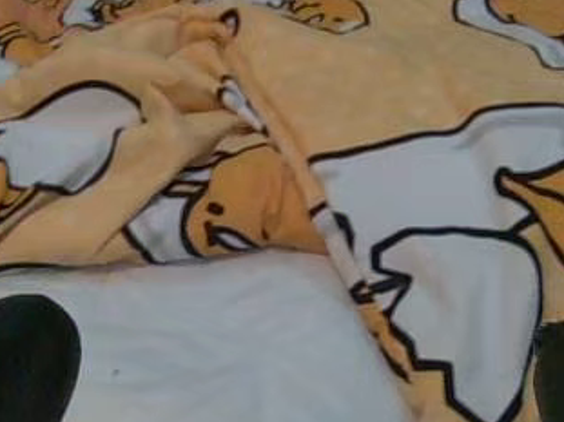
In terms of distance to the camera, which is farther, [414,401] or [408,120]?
[408,120]

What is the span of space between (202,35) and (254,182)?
0.184 metres

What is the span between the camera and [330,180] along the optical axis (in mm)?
439

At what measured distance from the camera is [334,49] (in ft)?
1.772

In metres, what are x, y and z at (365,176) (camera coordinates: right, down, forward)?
(0.048, -0.019, 0.437)

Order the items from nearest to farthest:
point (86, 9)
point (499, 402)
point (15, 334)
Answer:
point (15, 334)
point (499, 402)
point (86, 9)

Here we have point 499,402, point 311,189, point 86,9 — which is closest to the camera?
point 499,402

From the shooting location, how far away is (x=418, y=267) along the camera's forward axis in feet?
1.306

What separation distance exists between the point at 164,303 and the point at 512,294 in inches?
7.37

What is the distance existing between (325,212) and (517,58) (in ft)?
1.052

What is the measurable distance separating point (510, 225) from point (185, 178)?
0.630ft

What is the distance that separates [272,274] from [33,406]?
349 millimetres

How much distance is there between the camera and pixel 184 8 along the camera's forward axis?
0.609m

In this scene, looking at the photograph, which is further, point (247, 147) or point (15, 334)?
point (247, 147)

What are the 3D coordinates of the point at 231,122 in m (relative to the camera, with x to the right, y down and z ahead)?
(-0.034, -0.057, 0.493)

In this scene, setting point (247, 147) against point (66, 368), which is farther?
point (247, 147)

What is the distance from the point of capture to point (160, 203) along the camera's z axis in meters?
0.444

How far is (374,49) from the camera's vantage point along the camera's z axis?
0.542 m

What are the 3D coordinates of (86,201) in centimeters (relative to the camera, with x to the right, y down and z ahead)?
(-11.9, -0.5, 44.4)

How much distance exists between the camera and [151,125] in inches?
18.78

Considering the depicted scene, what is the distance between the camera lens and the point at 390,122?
1.541 ft

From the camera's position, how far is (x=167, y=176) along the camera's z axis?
45.1cm

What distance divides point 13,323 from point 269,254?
1.169 feet
